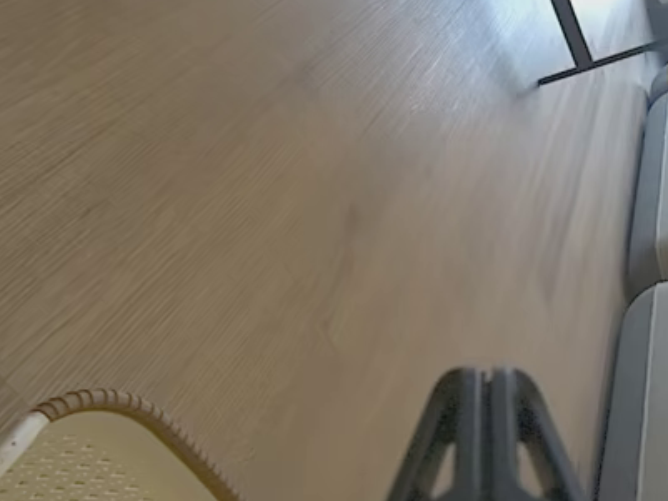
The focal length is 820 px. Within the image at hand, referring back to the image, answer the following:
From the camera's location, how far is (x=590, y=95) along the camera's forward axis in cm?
207.6

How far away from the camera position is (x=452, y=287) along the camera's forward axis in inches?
46.10

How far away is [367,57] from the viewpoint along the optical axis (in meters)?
1.131

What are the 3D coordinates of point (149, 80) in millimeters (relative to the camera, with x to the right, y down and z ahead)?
(-160, -151, 781)

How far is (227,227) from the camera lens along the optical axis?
0.814m

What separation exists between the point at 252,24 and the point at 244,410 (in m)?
0.423

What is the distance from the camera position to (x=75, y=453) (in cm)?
49.5

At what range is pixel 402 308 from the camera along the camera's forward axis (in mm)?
1045

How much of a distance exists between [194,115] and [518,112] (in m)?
0.929

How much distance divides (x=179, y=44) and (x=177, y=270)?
22.7cm

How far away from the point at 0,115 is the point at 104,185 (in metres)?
0.091

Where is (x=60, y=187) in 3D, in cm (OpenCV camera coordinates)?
(-20.3, -4.7, 67.6)

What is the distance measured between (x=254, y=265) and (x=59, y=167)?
8.44 inches

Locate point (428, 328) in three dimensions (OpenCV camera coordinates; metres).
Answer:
(0.126, 0.105, 1.091)

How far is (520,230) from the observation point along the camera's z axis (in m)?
1.448

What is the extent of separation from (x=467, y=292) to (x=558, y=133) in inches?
28.09

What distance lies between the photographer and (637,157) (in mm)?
2407

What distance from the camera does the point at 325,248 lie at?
0.940 metres
